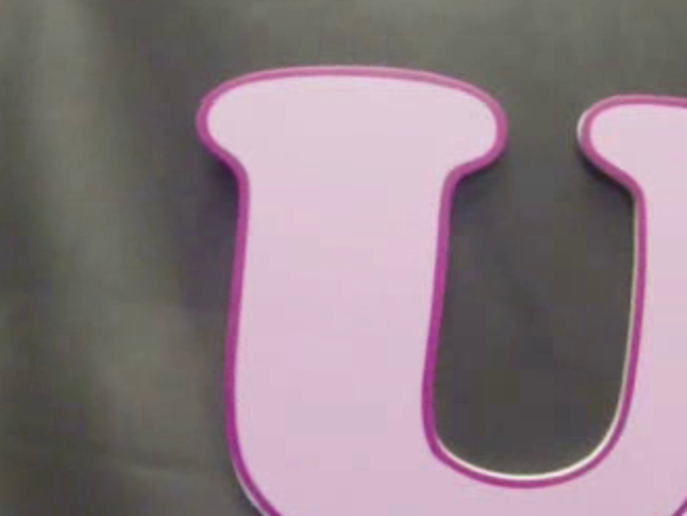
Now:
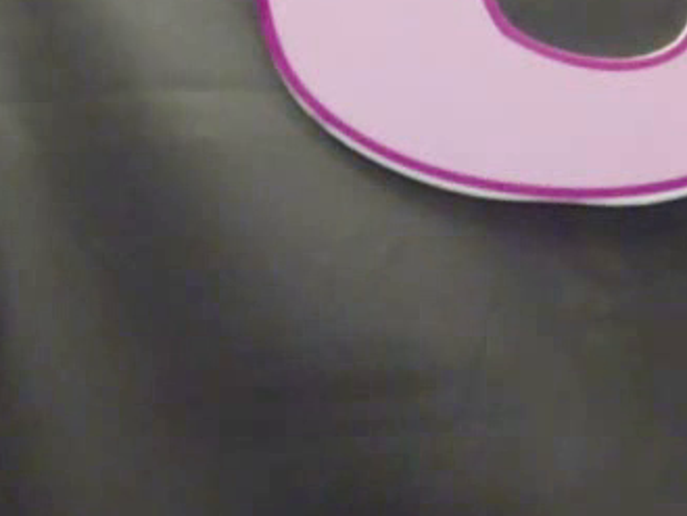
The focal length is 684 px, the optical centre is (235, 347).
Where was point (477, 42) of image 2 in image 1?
[410, 459]
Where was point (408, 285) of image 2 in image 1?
out of view
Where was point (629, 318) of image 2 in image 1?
out of view
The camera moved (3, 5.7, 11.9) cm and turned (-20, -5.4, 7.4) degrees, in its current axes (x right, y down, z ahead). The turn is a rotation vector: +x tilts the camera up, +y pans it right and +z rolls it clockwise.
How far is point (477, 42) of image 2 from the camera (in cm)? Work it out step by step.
Same point in image 1: (410, 459)
Lens distortion: too large to triangulate
Depth: about 21.0 cm
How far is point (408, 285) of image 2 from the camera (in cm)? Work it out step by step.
Same point in image 1: out of view, so can't triangulate
Depth: about 25.2 cm
